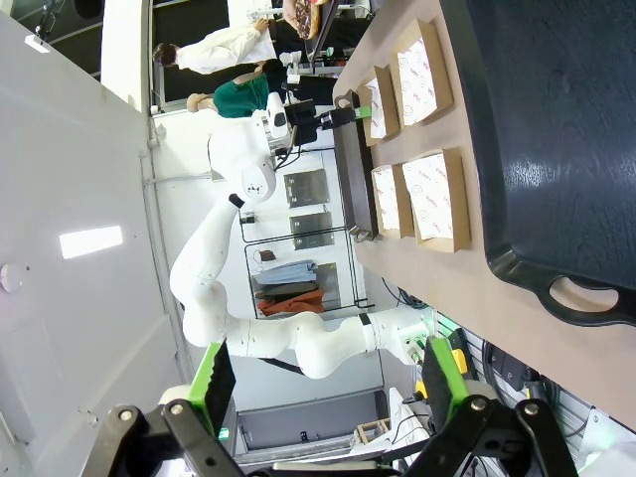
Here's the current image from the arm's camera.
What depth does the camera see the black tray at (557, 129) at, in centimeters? 26.6
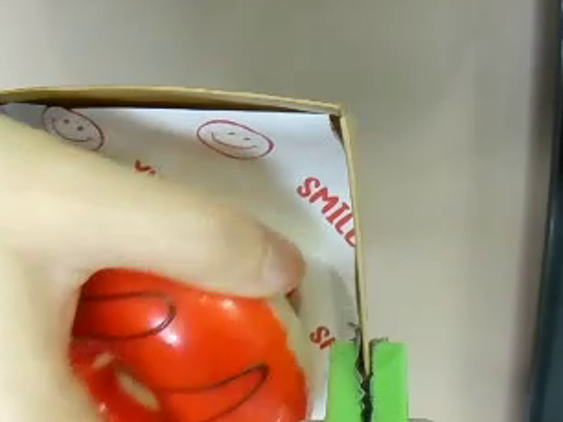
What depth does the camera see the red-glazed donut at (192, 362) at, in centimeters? 15.4
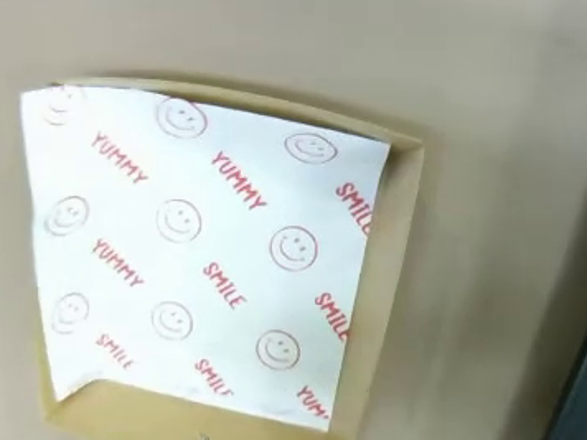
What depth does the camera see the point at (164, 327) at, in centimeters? 23.0
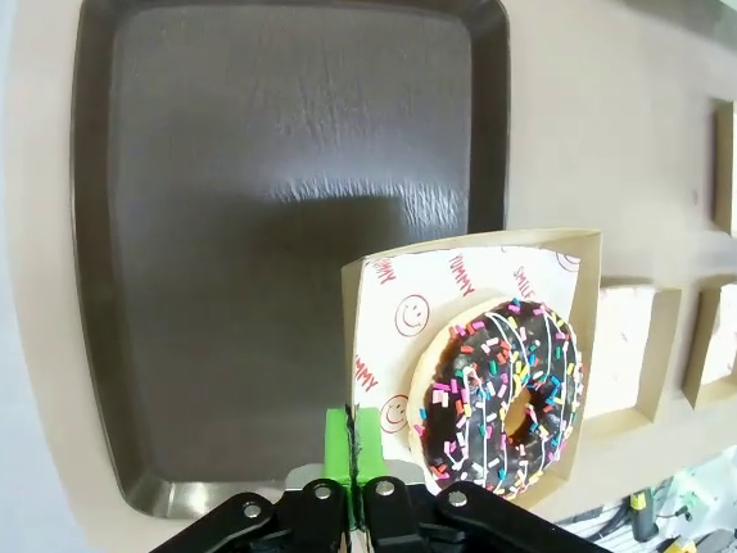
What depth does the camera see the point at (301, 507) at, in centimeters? 9.6
